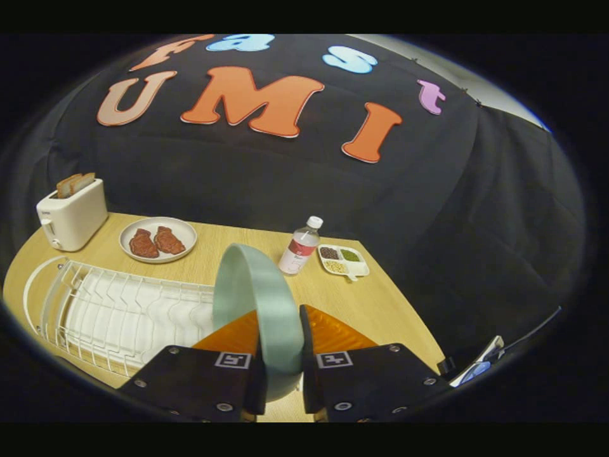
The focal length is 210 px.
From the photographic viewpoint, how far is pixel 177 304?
288 millimetres

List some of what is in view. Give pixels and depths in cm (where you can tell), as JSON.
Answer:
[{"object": "white wire dish rack", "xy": [120, 314]}, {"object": "white toaster", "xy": [73, 216]}, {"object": "wooden table", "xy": [374, 304], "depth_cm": 47.0}, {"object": "pale green plate", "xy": [260, 298], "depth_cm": 10.2}, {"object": "red label", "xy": [300, 248], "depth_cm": 41.7}]

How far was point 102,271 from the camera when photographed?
249 mm

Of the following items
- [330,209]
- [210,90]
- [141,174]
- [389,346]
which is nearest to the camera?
[389,346]

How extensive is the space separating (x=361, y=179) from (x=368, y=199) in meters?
0.09

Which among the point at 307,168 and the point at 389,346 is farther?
the point at 307,168

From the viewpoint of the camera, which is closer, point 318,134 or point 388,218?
point 318,134

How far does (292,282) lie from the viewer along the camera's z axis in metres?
0.46

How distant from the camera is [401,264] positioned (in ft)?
3.06

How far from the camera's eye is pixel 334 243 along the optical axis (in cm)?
69.9

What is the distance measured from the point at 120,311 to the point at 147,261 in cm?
14.5

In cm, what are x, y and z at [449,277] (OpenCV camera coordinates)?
(61.4, 21.8, 69.1)

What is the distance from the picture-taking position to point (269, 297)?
0.10m

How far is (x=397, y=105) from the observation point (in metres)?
0.52

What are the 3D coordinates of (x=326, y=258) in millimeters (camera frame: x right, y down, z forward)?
(62, 96, 573)

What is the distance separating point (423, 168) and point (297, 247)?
2.022 feet

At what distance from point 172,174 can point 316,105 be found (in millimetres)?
474

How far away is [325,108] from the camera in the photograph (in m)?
0.50
